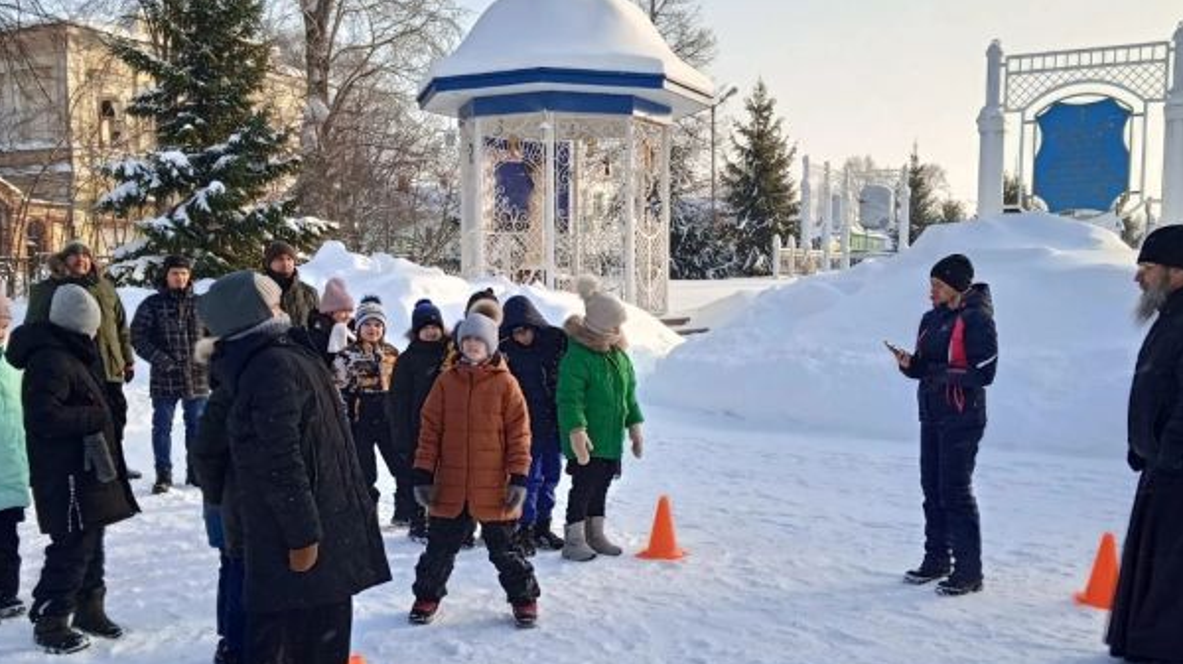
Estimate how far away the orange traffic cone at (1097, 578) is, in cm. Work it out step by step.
Edges: (1114, 533), (1082, 605)
Physical span ≈ 40.9 cm
Span in pixels = √((1114 − 1082)² + (605 − 533)²) = 79 px
Focal length ≈ 1030 px
Distance from the camera = focal length × physical span ÷ span in pixels = 1030 × 40.9 ÷ 79 = 533.3 cm
